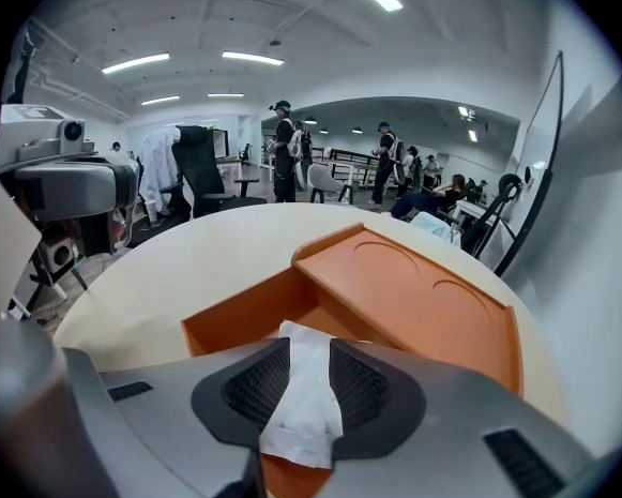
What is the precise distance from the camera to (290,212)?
0.49 meters

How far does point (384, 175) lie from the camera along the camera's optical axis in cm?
301.1

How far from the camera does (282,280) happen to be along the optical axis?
165mm

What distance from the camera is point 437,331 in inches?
4.25

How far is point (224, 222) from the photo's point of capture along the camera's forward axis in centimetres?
40.5

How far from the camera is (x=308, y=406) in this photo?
0.11 meters

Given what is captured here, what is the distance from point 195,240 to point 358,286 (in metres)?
0.36

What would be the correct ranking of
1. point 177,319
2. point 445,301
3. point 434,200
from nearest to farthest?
point 445,301 < point 177,319 < point 434,200

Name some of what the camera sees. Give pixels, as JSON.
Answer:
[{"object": "distant people", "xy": [283, 142]}]

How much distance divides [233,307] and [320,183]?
1.52 metres

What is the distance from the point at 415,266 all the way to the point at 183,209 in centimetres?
156.0

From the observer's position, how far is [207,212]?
112.2 cm

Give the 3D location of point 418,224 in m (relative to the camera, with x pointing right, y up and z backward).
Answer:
(0.765, 0.182, -1.030)

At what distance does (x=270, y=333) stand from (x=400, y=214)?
286.1cm

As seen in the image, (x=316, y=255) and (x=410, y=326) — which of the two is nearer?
(x=410, y=326)

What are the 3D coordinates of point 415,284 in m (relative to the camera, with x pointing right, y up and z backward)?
(0.114, -0.038, -0.155)

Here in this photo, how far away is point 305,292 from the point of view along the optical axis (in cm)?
19.3

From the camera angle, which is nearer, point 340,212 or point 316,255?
point 316,255
